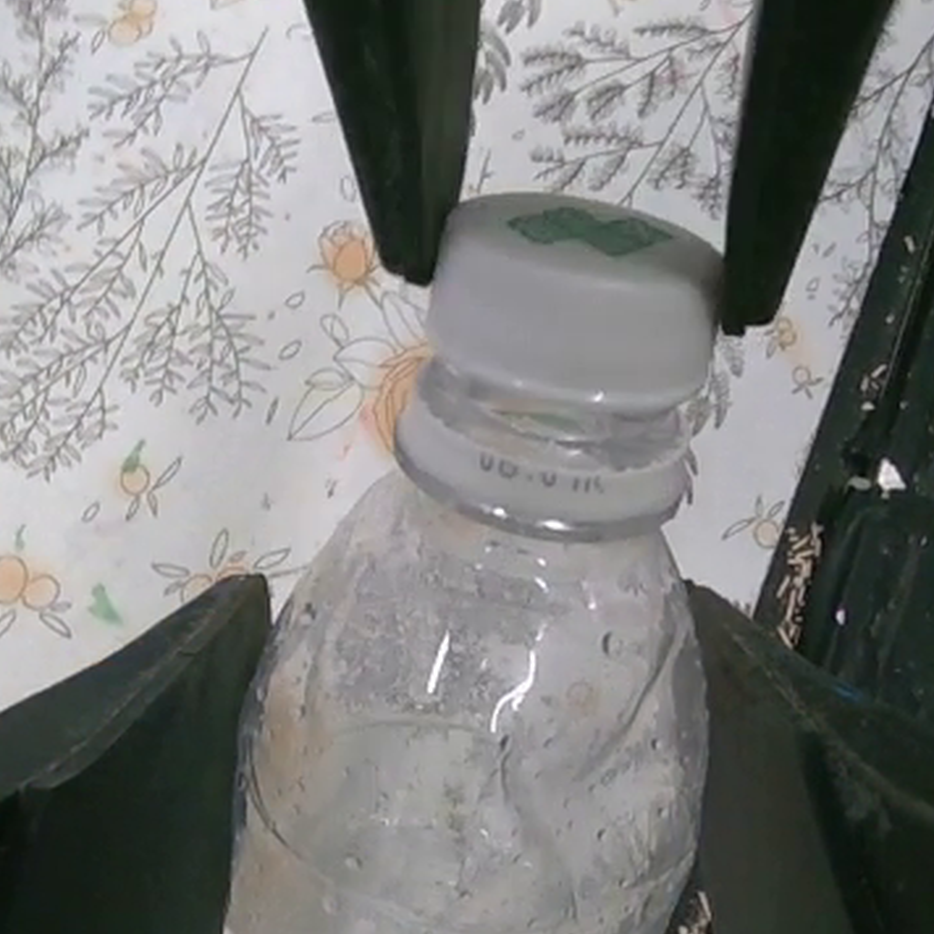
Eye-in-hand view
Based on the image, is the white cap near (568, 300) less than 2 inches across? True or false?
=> true
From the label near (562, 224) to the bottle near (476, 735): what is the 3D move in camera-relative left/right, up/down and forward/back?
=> left 0.3 inches / down 2.0 inches / forward 0.2 inches
